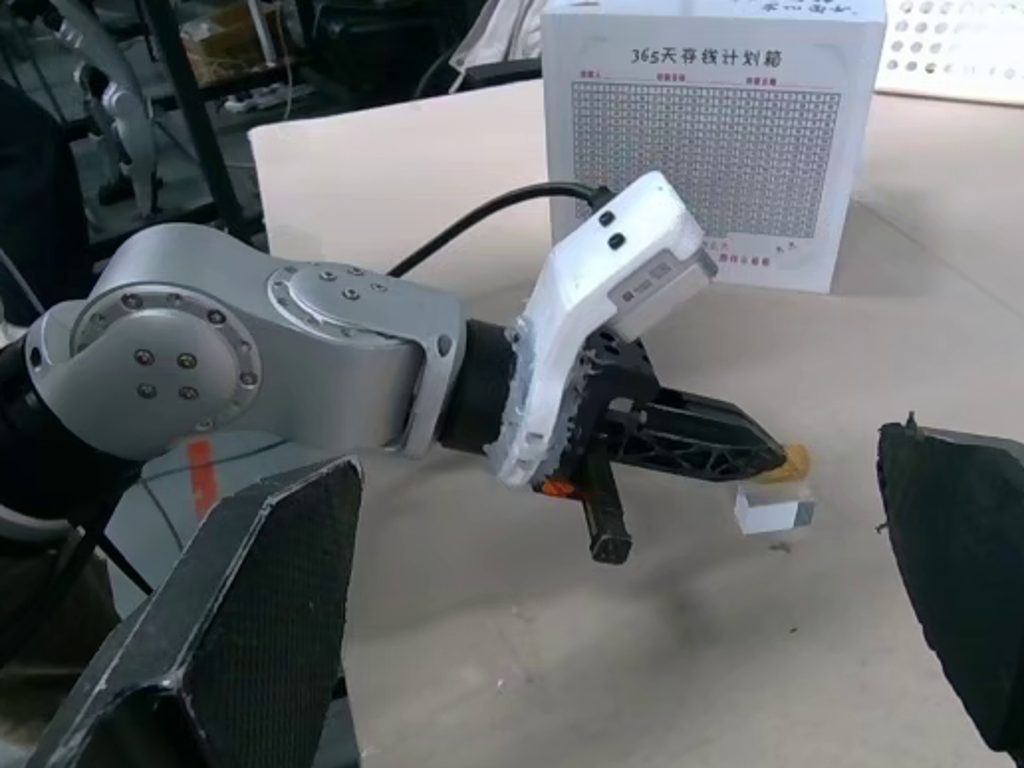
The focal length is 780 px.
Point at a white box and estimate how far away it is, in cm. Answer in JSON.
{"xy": [717, 72], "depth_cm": 38.2}
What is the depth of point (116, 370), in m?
0.228
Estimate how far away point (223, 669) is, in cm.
6.5
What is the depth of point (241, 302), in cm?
22.4
